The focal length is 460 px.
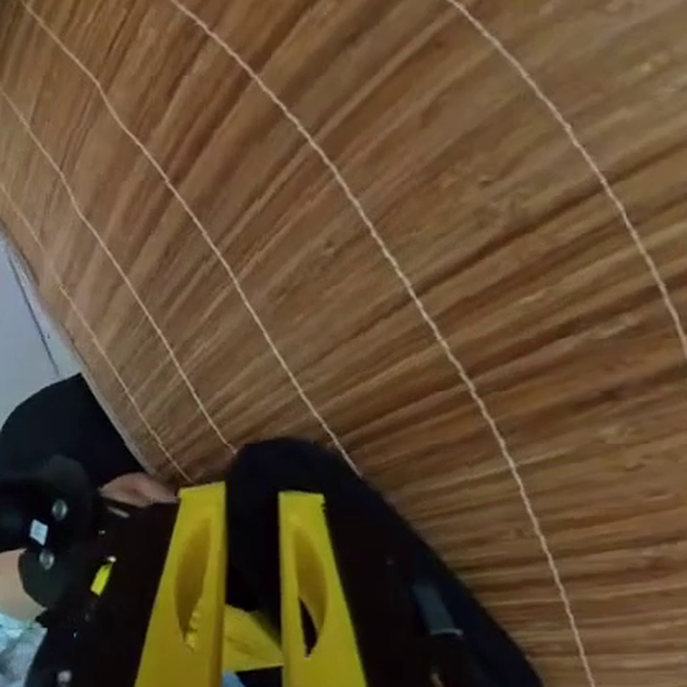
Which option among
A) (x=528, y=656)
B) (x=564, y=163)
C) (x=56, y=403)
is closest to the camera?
(x=564, y=163)

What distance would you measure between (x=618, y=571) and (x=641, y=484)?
0.144ft

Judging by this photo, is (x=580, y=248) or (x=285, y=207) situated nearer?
(x=580, y=248)

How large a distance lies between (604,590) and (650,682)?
0.218 ft

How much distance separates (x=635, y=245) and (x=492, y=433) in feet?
0.30

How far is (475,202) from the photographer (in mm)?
169

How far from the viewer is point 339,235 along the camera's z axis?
0.20 meters

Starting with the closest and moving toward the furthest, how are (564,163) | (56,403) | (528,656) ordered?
(564,163), (528,656), (56,403)

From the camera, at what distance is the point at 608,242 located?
0.481ft

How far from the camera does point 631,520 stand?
16.1cm

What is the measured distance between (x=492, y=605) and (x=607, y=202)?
191 mm

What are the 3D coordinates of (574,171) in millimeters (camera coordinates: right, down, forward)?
(76, -61, 146)

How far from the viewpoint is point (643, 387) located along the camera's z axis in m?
0.15

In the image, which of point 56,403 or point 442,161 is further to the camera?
point 56,403

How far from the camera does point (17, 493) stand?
25.0cm

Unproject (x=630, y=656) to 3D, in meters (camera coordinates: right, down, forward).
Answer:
(0.150, 0.134, 0.168)

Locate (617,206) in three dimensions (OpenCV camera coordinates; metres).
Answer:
(0.089, -0.050, 0.142)

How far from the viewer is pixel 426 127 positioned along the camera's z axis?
0.17 m

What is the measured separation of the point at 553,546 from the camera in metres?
0.18

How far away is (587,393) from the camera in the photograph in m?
0.16

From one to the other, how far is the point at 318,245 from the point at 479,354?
0.08 metres

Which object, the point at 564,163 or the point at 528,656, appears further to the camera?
the point at 528,656

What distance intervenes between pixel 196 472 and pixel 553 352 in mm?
259
